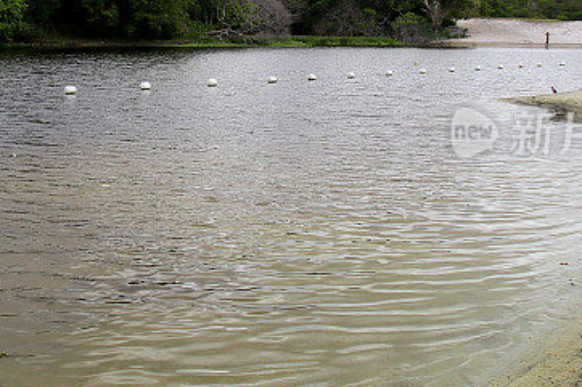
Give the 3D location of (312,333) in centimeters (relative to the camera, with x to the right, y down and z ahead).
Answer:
(15, 120, 597)

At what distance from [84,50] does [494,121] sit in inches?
1701

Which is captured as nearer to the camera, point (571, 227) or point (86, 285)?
point (86, 285)

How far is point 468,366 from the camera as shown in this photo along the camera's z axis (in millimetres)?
5589

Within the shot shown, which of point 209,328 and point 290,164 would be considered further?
point 290,164

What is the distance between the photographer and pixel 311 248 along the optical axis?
8258 millimetres

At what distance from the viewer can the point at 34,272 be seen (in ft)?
23.0

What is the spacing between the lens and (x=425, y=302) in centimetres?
678

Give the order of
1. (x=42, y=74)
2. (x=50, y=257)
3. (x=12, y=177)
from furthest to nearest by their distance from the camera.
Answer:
(x=42, y=74)
(x=12, y=177)
(x=50, y=257)

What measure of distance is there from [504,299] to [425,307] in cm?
86

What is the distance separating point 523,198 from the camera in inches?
444

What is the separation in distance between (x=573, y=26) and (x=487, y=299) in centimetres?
8609

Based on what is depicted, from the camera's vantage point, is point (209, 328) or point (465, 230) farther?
point (465, 230)

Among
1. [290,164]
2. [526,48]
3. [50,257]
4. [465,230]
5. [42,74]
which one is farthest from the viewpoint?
[526,48]

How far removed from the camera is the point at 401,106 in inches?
966

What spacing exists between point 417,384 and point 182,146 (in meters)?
10.5

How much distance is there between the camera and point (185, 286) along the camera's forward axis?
6905 millimetres

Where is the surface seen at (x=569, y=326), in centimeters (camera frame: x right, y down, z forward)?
(234, 112, 638)

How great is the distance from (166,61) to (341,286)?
40852mm

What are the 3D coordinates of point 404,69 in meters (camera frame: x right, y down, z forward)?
(7.20, -8.25, 44.65)

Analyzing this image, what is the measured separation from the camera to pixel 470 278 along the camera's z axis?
7522 millimetres

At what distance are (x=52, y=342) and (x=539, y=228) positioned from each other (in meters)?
6.70

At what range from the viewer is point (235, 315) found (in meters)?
6.26
